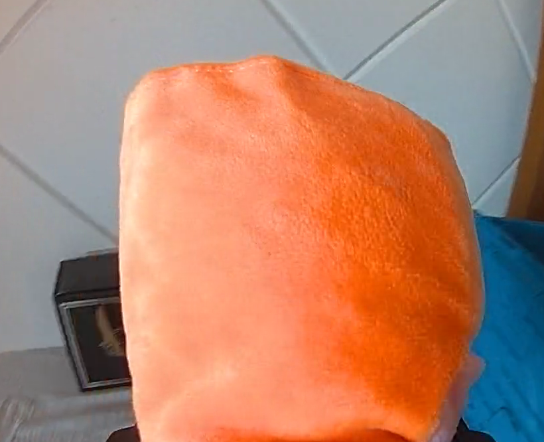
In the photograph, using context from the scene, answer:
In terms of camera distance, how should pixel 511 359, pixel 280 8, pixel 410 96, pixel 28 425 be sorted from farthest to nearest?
pixel 410 96 → pixel 280 8 → pixel 28 425 → pixel 511 359

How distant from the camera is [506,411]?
0.362 metres

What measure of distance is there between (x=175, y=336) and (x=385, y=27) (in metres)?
0.701

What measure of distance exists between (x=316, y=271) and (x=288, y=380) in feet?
0.075

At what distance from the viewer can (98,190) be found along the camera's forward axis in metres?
0.602

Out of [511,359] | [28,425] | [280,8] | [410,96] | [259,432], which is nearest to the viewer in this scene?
[259,432]

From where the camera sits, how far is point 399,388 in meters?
0.077

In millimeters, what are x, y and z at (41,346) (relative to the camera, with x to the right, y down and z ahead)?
(-436, 216, 651)

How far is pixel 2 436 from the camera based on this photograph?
1.468ft

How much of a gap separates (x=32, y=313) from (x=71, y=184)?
24.7 centimetres

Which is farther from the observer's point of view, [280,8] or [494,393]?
[280,8]

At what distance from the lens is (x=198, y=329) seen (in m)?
0.083

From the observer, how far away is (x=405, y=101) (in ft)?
2.327

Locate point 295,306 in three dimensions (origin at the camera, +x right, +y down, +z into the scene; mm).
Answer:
(5, 17, 80)

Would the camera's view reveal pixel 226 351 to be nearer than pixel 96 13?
Yes

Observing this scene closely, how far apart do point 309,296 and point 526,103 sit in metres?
0.975

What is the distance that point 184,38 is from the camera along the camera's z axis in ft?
1.833

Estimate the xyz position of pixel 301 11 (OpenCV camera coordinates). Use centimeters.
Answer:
(4.1, -33.8, 59.4)

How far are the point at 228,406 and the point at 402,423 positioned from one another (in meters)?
0.037

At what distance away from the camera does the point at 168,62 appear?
1.855 ft

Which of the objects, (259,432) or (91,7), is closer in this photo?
(259,432)

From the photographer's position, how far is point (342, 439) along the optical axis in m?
0.074

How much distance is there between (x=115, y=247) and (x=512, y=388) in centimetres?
60.8
